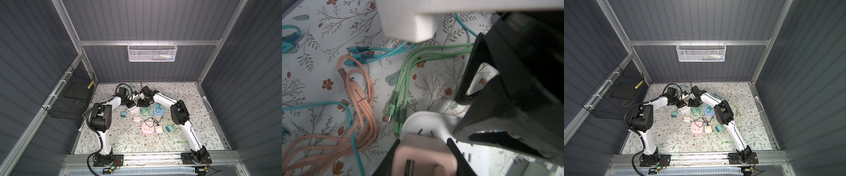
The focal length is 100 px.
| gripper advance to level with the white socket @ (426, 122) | 2.1cm. |
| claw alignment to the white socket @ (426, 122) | 0.6cm right, 0.7cm up. |
